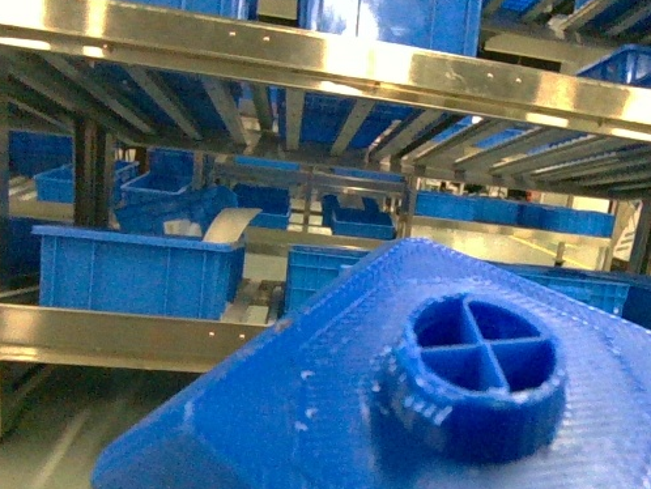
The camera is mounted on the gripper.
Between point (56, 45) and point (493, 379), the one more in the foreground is point (493, 379).
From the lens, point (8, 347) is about 40.7 in away.
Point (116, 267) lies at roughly 41.2 in from the camera.
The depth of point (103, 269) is 41.1 in.
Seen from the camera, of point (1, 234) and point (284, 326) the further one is point (1, 234).
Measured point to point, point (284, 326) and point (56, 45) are 41.4 in apart.
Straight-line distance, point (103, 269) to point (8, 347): 8.9 in.
